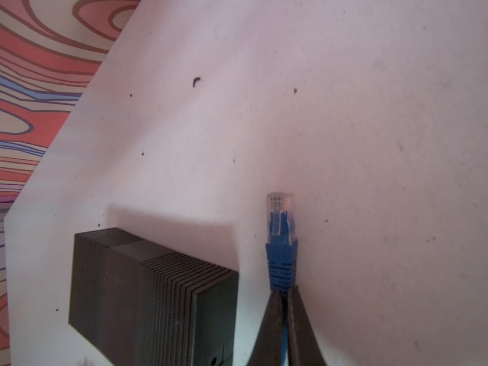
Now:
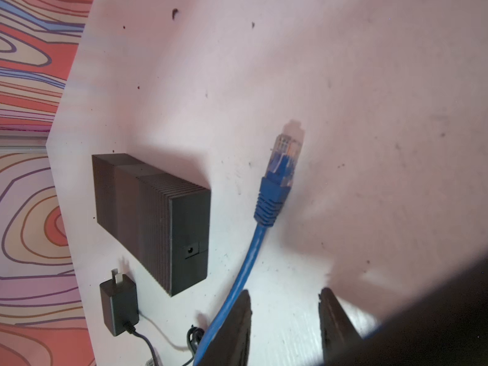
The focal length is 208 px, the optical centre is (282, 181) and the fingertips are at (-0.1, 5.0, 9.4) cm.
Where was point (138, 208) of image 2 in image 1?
[137, 306]
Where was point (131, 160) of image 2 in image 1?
[125, 237]
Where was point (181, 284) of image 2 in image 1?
out of view
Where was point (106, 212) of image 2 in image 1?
[85, 309]
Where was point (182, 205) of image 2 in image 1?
[207, 301]
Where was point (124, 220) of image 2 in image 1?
[112, 322]
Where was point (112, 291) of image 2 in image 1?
out of view
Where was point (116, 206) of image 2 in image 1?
[103, 302]
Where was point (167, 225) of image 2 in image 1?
[187, 332]
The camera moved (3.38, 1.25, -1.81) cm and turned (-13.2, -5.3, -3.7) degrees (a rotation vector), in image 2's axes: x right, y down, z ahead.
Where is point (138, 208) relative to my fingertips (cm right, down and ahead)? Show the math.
Same point in image 1: (137, 306)
Lens distortion: small
Corrected for the turn = (137, 306) rotated by (13.2, 5.3, 3.7) degrees = (170, 236)
Shift in x = 170 - 138 = 32 px
Pixels from centre = 170 - 282 = -112 px
Depth = (focal length * move right - pixels from centre * move ahead) / shift = (208 * 3.38 - (-112) * (-1.81)) / 32 = (703.04 - 202.72) / 32 = 500.32 / 32 = 15.6 cm
Right of the camera = (x - centre x) * depth / focal length = (138 - 282) * 15.6 / 208 = -10.8 cm
Down from the camera = (y - centre y) * depth / focal length = (208 - 181) * 15.6 / 208 = 2.0 cm
From the fingertips = (right, down, depth) - fingertips = (-10.8, 2.0, 15.6) - (-0.1, 5.0, 9.4) = (-10.7, -3.0, 6.2) cm
Between the fingers? no
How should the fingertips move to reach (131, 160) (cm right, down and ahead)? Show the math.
Same point in image 1: (125, 237)
Lens distortion: small
Corrected for the turn = (125, 237) rotated by (13.2, 5.3, 3.7) degrees = (156, 177)
Shift in x = 156 - 131 = 25 px
Pixels from centre = 156 - 282 = -126 px
Depth = (focal length * move right - pixels from centre * move ahead) / shift = (208 * 3.38 - (-126) * (-1.81)) / 25 = (703.04 - 228.06) / 25 = 474.98 / 25 = 19.0 cm
Right of the camera = (x - centre x) * depth / focal length = (131 - 282) * 19.0 / 208 = -13.8 cm
Down from the camera = (y - centre y) * depth / focal length = (160 - 181) * 19.0 / 208 = -1.9 cm
From the fingertips = (right, down, depth) - fingertips = (-13.8, -1.9, 19.0) - (-0.1, 5.0, 9.4) = (-13.7, -6.9, 9.6) cm
Between the fingers? no
